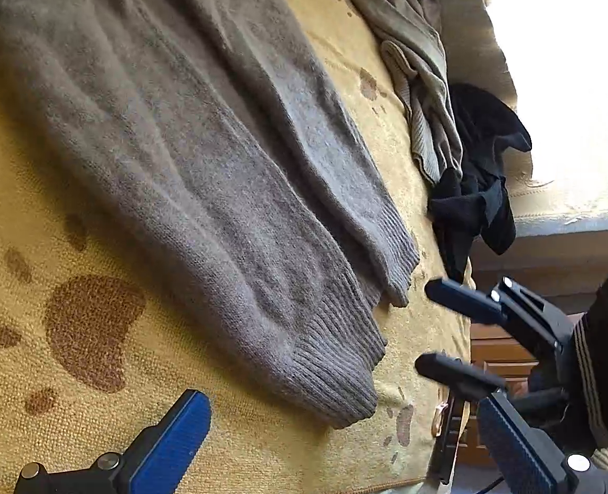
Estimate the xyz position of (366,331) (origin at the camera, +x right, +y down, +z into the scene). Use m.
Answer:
(0.040, 0.054, 0.202)

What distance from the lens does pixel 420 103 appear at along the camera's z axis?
0.380 metres

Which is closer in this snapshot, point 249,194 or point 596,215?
point 249,194

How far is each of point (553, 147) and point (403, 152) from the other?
47.7 centimetres

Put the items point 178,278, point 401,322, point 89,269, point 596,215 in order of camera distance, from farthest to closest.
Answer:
point 596,215
point 401,322
point 178,278
point 89,269

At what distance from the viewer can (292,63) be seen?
188 millimetres

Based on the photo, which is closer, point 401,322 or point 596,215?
point 401,322

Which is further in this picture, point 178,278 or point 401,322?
point 401,322

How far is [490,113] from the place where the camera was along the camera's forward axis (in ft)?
1.645

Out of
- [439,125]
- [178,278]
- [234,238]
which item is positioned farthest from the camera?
[439,125]

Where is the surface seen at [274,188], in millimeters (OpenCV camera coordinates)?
(-16, -31, 168)

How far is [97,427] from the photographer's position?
0.274 feet

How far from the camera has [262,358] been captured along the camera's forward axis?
14.1 cm

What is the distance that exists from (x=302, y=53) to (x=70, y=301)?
0.641 ft

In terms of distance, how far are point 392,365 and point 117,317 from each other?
0.710 ft

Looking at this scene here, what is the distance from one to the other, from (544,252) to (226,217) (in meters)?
0.803

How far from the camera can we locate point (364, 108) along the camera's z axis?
11.20 inches

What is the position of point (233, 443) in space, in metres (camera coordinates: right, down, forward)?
(-0.035, 0.087, 0.125)

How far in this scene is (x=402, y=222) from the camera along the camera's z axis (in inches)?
10.40

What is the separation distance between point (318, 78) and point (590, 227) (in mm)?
648

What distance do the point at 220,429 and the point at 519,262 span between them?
0.867 metres

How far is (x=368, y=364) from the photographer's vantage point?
19.7cm

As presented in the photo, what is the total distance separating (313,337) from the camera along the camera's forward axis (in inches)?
6.68
